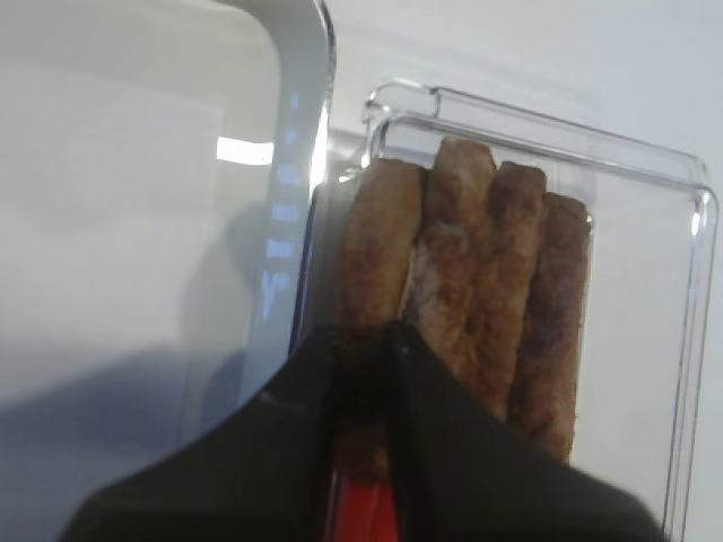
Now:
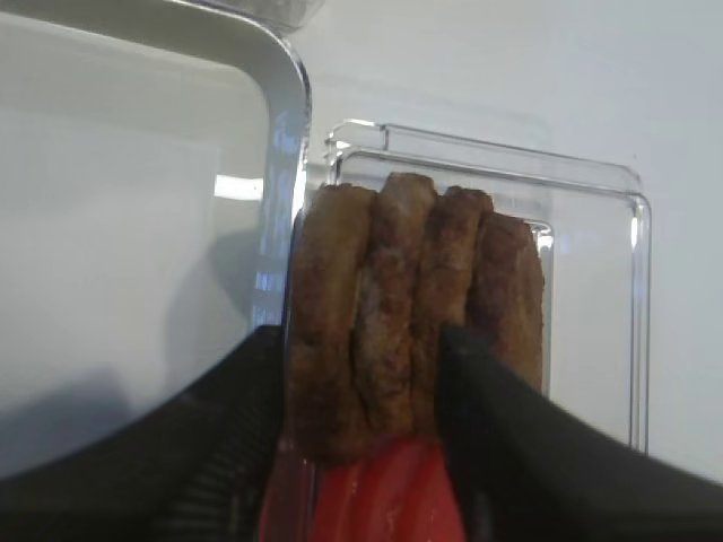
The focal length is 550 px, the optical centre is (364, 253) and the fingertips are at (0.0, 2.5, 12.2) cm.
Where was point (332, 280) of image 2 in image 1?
[387, 265]
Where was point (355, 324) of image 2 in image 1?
[403, 314]
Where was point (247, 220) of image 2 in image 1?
[255, 192]
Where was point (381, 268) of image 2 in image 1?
[440, 248]
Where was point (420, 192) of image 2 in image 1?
[482, 161]
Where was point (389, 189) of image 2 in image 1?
[445, 155]
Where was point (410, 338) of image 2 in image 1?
[465, 334]
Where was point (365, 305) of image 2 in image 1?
[419, 292]
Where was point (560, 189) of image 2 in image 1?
[612, 174]
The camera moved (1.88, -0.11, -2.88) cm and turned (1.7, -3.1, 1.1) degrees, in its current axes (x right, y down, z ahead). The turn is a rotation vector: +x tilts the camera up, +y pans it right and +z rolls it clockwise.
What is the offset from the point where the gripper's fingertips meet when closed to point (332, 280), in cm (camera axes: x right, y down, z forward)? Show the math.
Match in image 1: (387, 265)
Lens distortion: small
Corrected for the turn = (387, 265) rotated by (-1.7, 3.1, -1.1) degrees = (417, 281)
Shift in x = 417 − 332 = 85 px
Pixels from centre = 417 − 364 = 53 px
Depth = (focal length × move right − pixels from centre × move ahead) ÷ shift = (550 × 1.88 − 53 × (-2.88)) ÷ 85 = (1034 − (-152.64)) ÷ 85 = 1186.64 ÷ 85 = 14.0 cm
Right of the camera = (x − centre x) × depth ÷ focal length = (332 − 364) × 14.0 ÷ 550 = -0.8 cm
Down from the camera = (y − centre y) × depth ÷ focal length = (280 − 253) × 14.0 ÷ 550 = 0.7 cm
Offset = (right, down, depth) − fingertips = (-0.8, 0.7, 14.0) − (0.0, 2.5, 12.2) = (-0.8, -1.8, 1.8) cm
Between the fingers? no
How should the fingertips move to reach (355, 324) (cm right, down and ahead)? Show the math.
Match in image 1: (403, 314)
Lens distortion: small
Corrected for the turn = (403, 314) rotated by (-1.7, 3.1, -1.1) degrees = (435, 330)
Shift in x = 435 − 355 = 80 px
Pixels from centre = 435 − 364 = 71 px
Depth = (focal length × move right − pixels from centre × move ahead) ÷ shift = (550 × 1.88 − 71 × (-2.88)) ÷ 80 = (1034 − (-204.48)) ÷ 80 = 1238.48 ÷ 80 = 15.5 cm
Right of the camera = (x − centre x) × depth ÷ focal length = (355 − 364) × 15.5 ÷ 550 = -0.3 cm
Down from the camera = (y − centre y) × depth ÷ focal length = (324 − 253) × 15.5 ÷ 550 = 2.0 cm
Offset = (right, down, depth) − fingertips = (-0.3, 2.0, 15.5) − (0.0, 2.5, 12.2) = (-0.3, -0.5, 3.3) cm
Between the fingers? no
